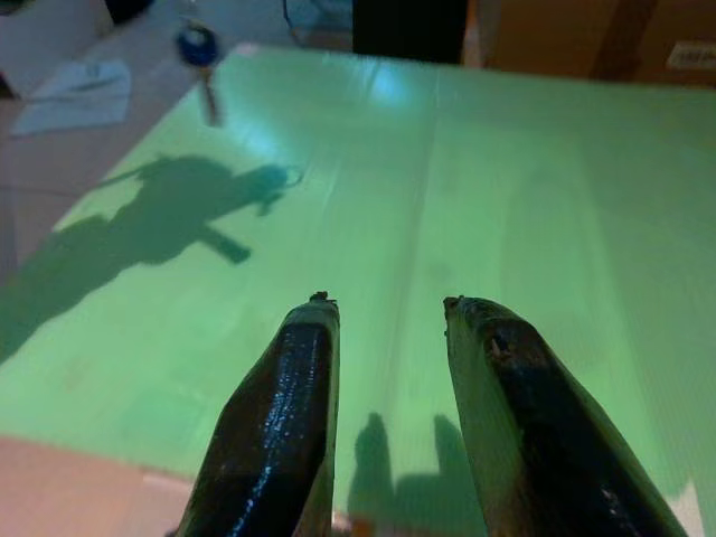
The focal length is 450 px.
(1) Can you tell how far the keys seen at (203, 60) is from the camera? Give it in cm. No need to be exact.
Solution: Looks like 21 centimeters.
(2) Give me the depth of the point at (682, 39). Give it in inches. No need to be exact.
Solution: 22 inches.
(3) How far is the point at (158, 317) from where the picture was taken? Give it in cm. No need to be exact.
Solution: It's about 25 centimeters away.
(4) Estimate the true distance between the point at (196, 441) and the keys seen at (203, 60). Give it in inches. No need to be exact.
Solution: About 7 inches apart.
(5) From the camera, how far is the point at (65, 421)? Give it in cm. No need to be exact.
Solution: It's about 21 centimeters away.
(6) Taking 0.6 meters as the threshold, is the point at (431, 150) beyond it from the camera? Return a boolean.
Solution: false
